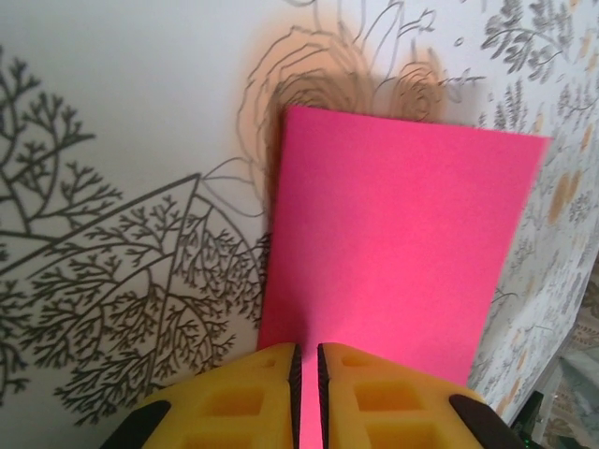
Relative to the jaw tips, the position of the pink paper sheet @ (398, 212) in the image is higher.
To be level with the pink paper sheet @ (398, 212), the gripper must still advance 1.8 centimetres.
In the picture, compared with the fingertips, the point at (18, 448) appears lower.
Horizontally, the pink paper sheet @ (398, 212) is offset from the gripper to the right.
